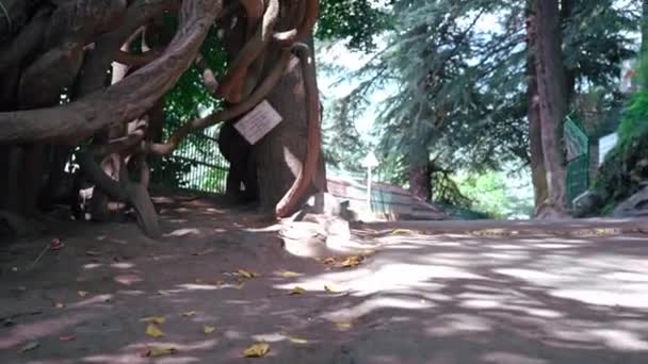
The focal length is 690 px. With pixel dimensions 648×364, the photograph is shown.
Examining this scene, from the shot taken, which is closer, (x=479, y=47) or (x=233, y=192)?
(x=233, y=192)

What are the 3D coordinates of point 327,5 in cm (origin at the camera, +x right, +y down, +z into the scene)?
(6, -296, 1161)

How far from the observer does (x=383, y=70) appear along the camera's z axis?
939 inches

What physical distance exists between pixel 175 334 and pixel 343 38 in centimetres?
1032

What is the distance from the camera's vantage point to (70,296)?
14.4ft

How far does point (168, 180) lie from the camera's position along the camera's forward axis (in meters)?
12.5

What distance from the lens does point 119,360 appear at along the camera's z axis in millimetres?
3201

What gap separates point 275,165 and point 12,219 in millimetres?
2927

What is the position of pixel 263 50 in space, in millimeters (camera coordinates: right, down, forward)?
(-600, -1312, 6895)

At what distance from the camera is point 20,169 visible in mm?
5695

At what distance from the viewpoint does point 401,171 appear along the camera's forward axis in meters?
26.3

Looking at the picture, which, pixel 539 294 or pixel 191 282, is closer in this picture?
pixel 539 294

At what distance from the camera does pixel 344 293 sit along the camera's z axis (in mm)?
4484

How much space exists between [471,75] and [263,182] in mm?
14722

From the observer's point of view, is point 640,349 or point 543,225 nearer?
point 640,349

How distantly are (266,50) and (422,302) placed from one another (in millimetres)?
4121

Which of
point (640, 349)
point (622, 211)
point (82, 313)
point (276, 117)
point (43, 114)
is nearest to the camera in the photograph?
point (640, 349)

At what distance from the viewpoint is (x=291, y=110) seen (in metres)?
7.75

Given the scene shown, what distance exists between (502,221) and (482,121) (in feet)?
38.9

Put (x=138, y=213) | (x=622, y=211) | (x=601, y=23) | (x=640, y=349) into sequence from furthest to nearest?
1. (x=601, y=23)
2. (x=622, y=211)
3. (x=138, y=213)
4. (x=640, y=349)

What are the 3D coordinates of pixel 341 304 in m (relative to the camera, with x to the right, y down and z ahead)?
(0.10, 0.73, 4.11)

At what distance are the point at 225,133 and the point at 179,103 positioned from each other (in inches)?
123

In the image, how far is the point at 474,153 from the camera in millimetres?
23375
